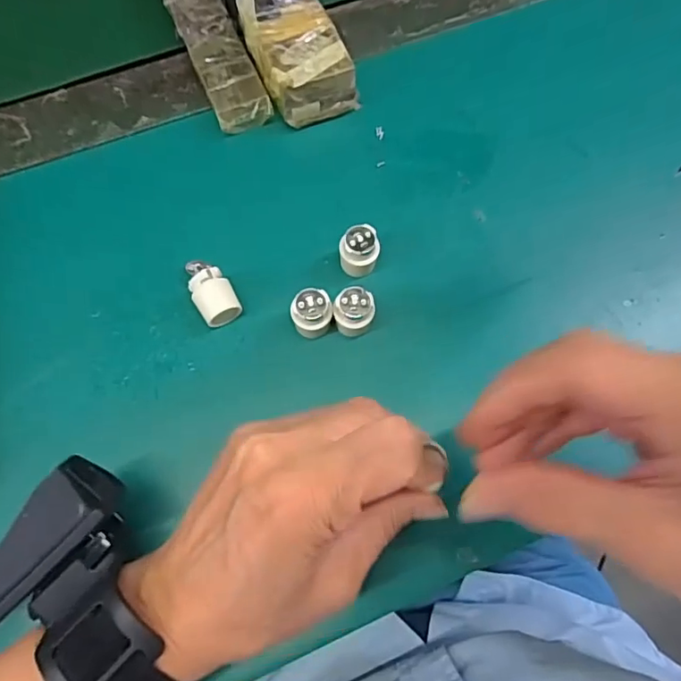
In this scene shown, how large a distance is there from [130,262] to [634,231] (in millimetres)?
293

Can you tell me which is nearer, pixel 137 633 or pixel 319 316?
pixel 137 633

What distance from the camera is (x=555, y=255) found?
0.308 m

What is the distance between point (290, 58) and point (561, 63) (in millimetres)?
176

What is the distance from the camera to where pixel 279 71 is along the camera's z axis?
30.6cm

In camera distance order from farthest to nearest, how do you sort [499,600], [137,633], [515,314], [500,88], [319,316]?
[499,600] → [500,88] → [515,314] → [319,316] → [137,633]

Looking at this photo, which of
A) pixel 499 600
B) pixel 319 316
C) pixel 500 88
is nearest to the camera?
pixel 319 316

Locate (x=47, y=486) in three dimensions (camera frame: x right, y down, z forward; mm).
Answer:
(-113, 57, 204)

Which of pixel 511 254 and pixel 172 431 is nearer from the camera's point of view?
pixel 172 431

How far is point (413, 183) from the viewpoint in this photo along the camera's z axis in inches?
12.65

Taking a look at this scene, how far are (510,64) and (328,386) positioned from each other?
9.55 inches

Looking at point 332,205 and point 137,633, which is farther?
point 332,205

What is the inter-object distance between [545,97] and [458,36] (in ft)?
0.251

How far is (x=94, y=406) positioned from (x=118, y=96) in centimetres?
19.7

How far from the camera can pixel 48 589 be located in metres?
0.201

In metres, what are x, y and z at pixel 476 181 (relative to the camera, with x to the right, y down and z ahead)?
(0.083, -0.096, 0.320)

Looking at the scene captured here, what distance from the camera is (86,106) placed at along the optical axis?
0.331 m

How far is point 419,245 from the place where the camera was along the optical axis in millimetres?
308

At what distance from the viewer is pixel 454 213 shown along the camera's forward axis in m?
0.315

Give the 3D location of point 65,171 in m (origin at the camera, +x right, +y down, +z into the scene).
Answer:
(-0.164, -0.101, 0.315)

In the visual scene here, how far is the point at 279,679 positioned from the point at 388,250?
1.020 ft

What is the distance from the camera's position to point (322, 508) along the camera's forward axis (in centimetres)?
17.2

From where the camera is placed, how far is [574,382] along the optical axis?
0.502ft
